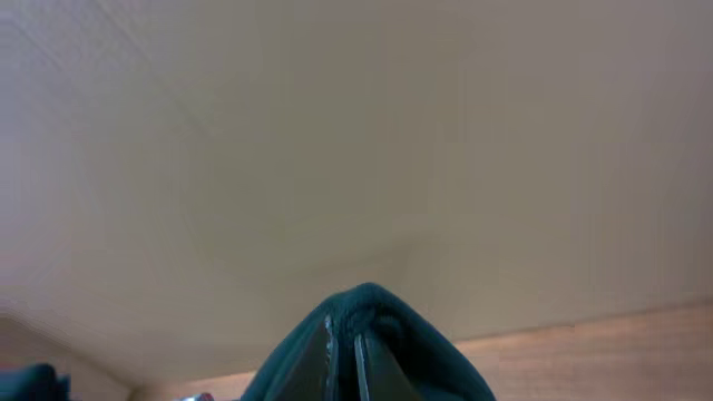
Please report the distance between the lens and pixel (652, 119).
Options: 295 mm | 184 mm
295 mm
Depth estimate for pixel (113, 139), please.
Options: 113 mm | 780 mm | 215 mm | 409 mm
409 mm
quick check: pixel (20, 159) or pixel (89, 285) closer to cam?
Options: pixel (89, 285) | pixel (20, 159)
pixel (20, 159)
